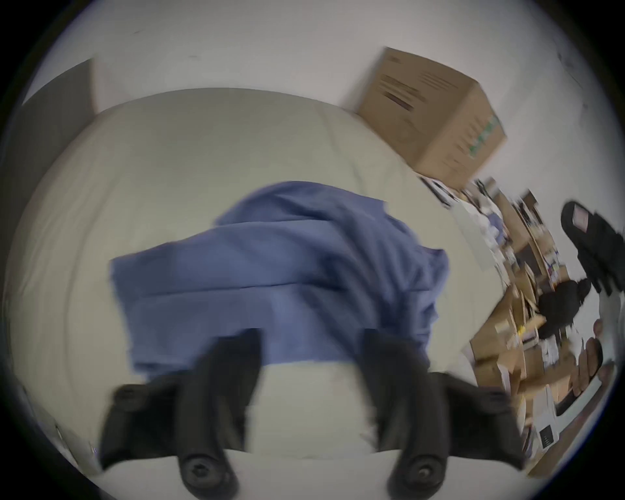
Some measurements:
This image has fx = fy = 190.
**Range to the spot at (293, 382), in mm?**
~171 millimeters

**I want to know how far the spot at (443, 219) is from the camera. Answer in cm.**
~52.6 centimeters

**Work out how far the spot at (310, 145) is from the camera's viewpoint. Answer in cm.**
~44.1 centimeters

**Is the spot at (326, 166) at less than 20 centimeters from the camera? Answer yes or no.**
no

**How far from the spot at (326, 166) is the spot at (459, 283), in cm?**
~44.9 centimeters

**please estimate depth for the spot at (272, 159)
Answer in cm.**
~35.5 centimeters

